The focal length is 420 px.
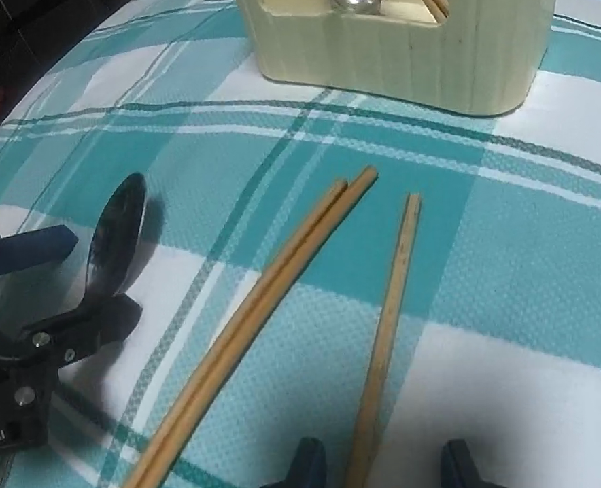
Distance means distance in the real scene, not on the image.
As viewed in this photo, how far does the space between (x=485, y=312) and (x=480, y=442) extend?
4.4cm

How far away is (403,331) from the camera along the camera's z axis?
132mm

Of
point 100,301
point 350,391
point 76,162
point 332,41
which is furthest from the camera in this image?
point 76,162

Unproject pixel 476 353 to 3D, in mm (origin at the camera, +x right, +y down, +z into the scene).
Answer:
(56, 34, 121)

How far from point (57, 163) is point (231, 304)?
0.211 meters

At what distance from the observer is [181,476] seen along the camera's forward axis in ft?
0.404

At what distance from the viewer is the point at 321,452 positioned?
10.7cm

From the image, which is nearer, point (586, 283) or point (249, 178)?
point (586, 283)

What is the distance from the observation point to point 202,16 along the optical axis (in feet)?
1.139

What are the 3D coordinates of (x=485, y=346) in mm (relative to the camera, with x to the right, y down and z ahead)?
(59, 32, 121)

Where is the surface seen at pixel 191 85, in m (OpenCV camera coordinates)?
(-0.076, -0.109, 0.264)

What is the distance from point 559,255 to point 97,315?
0.567ft

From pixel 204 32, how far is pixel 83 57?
0.192 meters

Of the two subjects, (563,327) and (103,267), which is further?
(103,267)

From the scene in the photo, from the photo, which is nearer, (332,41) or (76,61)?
(332,41)

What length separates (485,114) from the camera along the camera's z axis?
0.179m

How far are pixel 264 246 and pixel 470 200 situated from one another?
83 mm

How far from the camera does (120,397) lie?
14.6cm

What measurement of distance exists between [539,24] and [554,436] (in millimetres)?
179

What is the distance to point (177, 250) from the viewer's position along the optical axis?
0.179 meters

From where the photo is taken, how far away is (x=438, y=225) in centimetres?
15.2

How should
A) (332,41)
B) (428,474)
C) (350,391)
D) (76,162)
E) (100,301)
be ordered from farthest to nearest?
(76,162), (332,41), (100,301), (350,391), (428,474)

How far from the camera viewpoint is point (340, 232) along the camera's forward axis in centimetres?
16.1
